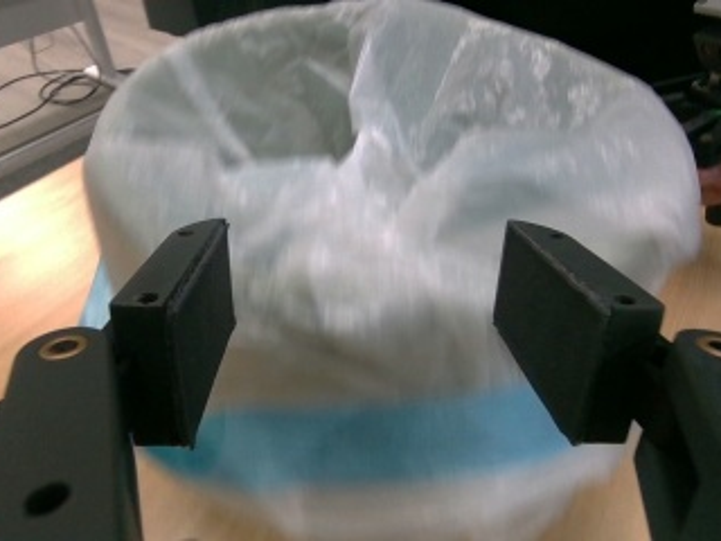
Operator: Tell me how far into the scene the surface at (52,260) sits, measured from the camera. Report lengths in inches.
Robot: Approximately 15.6 inches.
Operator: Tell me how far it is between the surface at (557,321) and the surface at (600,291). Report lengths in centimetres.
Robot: ~1.1 centimetres
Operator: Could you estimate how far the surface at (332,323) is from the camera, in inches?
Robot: It's roughly 5.5 inches from the lens.
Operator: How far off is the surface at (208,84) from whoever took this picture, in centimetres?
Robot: 23.0 centimetres.
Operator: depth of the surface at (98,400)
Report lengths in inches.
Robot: I'd say 2.4 inches.
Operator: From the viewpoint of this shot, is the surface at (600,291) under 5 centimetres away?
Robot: no
